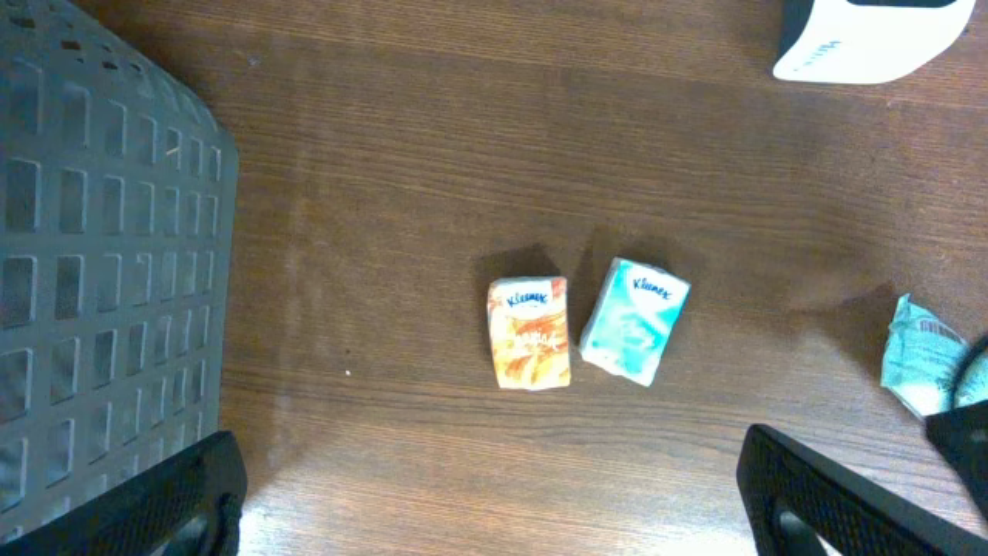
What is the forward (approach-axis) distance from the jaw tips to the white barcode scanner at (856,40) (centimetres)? The white barcode scanner at (856,40) is 26.5 centimetres ahead.
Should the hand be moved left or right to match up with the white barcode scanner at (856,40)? Right, judging by the image.
